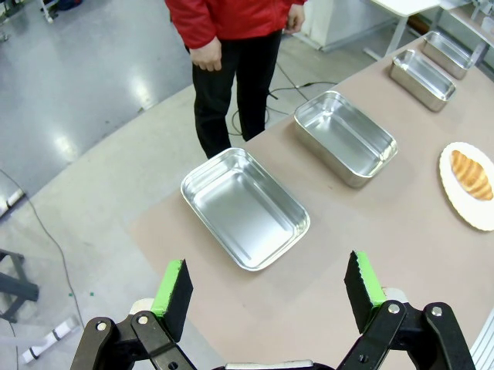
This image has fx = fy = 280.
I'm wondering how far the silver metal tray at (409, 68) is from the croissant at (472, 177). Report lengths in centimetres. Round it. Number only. 37
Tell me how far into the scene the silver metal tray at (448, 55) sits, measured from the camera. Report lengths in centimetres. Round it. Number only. 72
